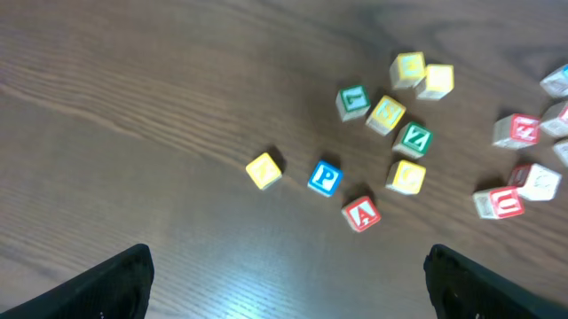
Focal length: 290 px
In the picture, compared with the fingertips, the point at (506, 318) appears lower.
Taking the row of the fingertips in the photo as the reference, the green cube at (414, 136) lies above it.
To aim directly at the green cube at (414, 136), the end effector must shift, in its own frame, down.
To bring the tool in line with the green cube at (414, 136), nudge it right.
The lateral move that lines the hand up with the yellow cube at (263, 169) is 0.026 m to the left.
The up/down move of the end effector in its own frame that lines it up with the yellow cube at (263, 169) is 0.082 m down.
